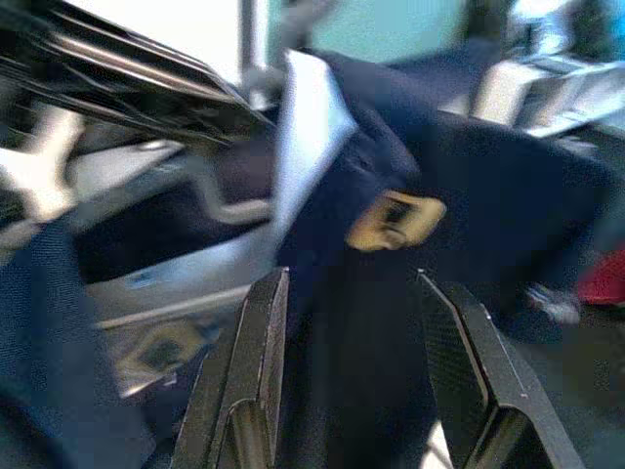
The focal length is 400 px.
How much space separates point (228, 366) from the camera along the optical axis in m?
0.072

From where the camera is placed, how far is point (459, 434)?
0.249ft

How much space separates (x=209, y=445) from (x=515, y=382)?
0.171ft

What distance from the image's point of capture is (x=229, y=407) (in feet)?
0.217

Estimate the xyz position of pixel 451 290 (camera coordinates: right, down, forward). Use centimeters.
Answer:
(3.2, 1.4, 9.1)

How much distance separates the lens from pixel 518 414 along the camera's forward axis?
0.064 m

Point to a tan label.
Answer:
[395,220]

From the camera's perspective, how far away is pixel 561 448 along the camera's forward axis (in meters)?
0.060

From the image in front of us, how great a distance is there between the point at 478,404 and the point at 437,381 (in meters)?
0.020

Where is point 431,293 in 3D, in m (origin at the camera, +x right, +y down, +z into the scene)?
(0.029, 0.015, 0.094)

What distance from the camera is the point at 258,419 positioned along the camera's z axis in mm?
66

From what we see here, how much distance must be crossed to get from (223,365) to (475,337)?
49 millimetres

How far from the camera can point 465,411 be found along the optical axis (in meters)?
0.074

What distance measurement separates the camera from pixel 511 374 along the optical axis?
69mm
